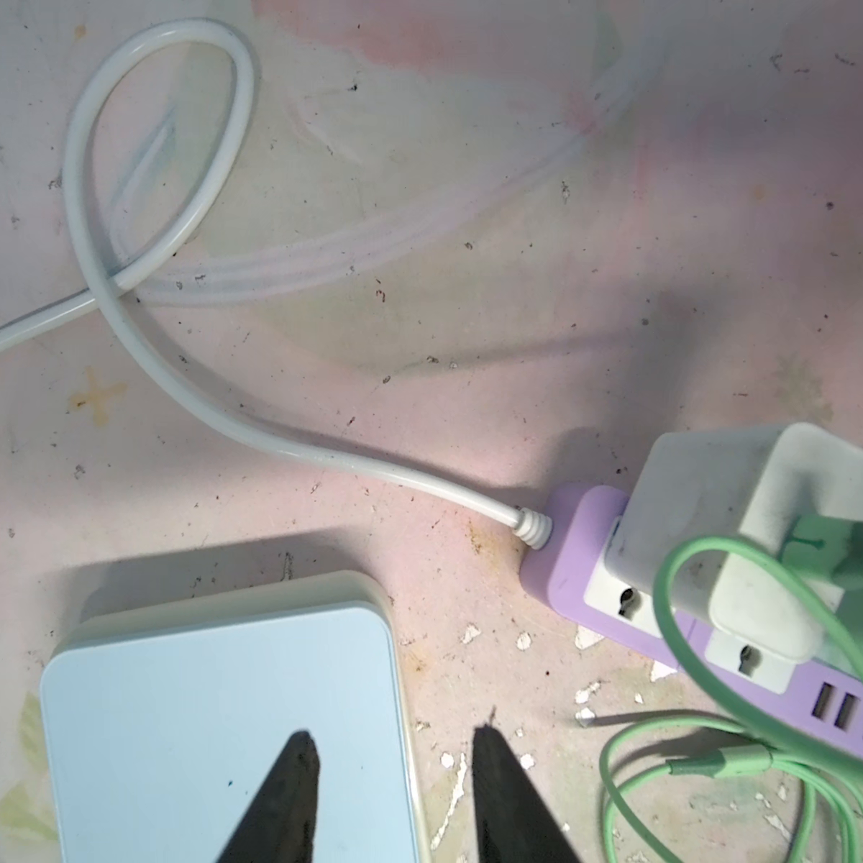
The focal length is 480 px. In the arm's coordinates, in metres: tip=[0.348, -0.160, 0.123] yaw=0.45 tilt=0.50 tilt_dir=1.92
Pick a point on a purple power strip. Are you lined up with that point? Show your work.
Purple power strip: at (584, 510)
Spot straight below the gripper: (382, 617)
Gap right in the picture ~ 0.073 m
Gap up in the picture ~ 0.036 m
Picture right, in the arm's axes = (cos(yaw), sin(yaw)) = (cos(0.45), sin(0.45)) = (0.900, 0.435)
Picture up, in the arm's axes = (-sin(yaw), cos(yaw)) = (-0.435, 0.900)
Move = gap right * picture right + gap up * picture up = 0.073 * (0.900, 0.435) + 0.036 * (-0.435, 0.900) = (0.050, 0.064) m
New position = tip + move = (0.348, -0.160) + (0.050, 0.064) = (0.398, -0.096) m
Length of the move = sqrt(0.050**2 + 0.064**2) = 0.081 m
Lined up (within 0.02 m)? 0.081 >= 0.02, so no
